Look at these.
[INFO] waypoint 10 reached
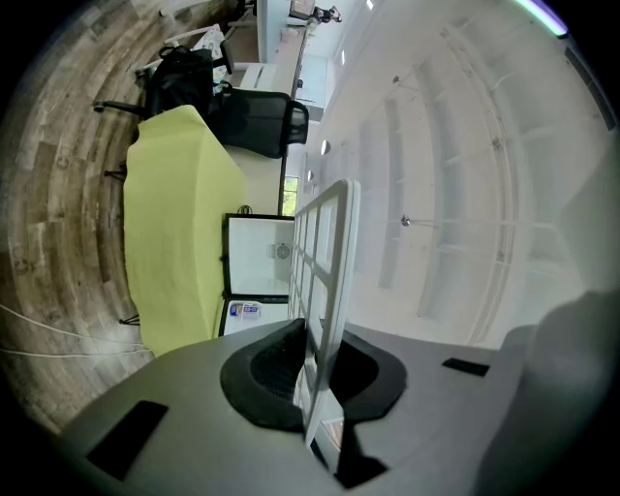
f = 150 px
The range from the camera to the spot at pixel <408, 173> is 2.4 m.
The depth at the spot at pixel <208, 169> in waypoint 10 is 0.4 m.
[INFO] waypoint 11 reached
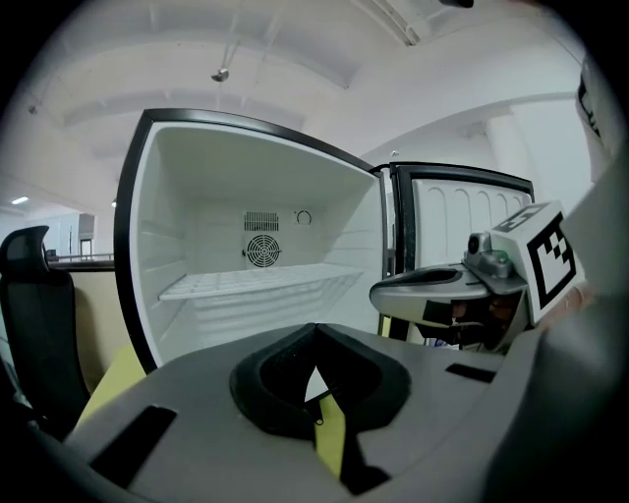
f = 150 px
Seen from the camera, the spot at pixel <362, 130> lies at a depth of 1.7 m.
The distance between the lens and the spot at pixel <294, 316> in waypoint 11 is 0.4 m.
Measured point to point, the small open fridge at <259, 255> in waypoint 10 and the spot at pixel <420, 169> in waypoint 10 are 3.1 m apart.
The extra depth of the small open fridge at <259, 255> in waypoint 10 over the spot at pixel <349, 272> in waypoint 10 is 0.8 m.
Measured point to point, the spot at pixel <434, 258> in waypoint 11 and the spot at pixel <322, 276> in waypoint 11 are 0.2 m apart.
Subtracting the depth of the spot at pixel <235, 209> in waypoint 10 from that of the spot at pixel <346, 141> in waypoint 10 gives 2.7 m.
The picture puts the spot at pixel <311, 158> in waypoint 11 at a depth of 0.2 m.
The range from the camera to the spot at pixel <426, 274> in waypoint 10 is 2.0 m.
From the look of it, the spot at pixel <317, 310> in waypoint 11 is 0.4 m from the camera.
